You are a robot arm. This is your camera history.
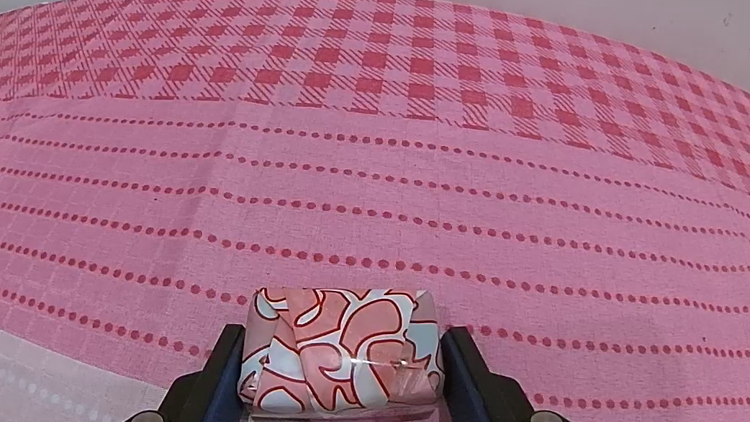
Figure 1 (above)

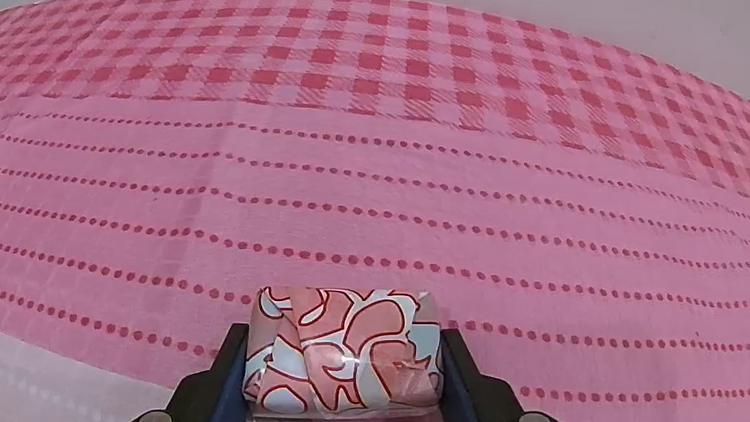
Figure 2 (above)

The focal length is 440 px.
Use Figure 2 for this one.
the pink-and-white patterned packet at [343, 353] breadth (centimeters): 3
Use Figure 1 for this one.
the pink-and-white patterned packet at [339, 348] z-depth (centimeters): 10
